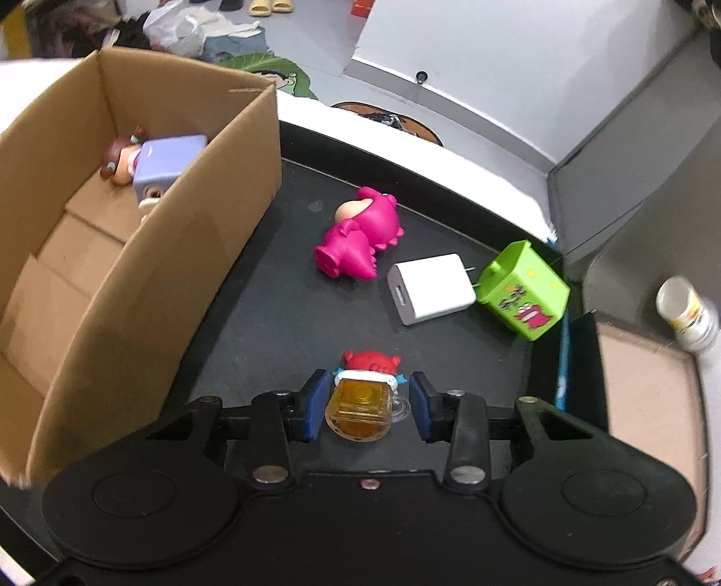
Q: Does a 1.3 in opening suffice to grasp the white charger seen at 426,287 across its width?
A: No
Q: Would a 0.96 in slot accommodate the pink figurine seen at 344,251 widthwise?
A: No
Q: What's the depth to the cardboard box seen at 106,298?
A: 3.3 in
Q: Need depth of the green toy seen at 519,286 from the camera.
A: 7.9 in
